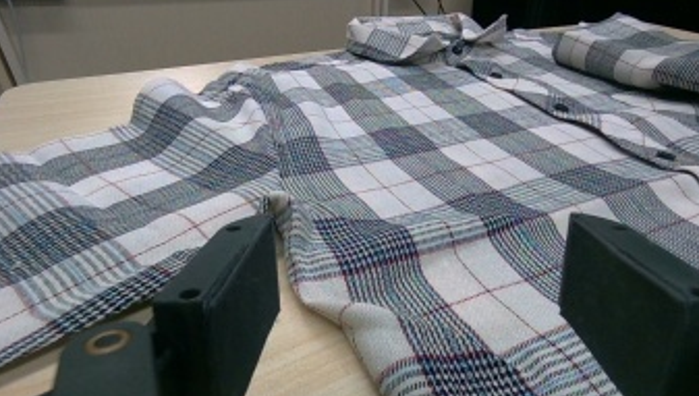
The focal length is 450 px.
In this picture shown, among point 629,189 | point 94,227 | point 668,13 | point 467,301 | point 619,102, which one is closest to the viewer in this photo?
point 467,301

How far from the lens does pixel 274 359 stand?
156 millimetres

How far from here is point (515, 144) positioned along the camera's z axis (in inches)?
11.47

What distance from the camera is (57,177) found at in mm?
261

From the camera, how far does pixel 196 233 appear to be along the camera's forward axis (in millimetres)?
208

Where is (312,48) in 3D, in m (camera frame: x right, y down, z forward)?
(-0.133, -0.546, 1.677)

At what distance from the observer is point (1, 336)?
0.161 meters

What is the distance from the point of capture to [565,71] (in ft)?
1.375

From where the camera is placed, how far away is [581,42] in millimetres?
418

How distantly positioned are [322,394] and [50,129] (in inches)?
11.41

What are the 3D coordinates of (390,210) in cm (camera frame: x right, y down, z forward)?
(2.1, 0.6, 22.6)

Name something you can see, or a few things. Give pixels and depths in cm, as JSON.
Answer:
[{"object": "shirt", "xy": [442, 168], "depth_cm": 26.4}]

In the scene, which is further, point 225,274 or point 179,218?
point 179,218

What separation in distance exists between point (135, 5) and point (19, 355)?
1.489 meters

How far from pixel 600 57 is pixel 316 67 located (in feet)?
0.856

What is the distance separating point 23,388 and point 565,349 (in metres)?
0.179

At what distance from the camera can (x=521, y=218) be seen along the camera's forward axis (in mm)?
211

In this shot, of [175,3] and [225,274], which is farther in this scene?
[175,3]
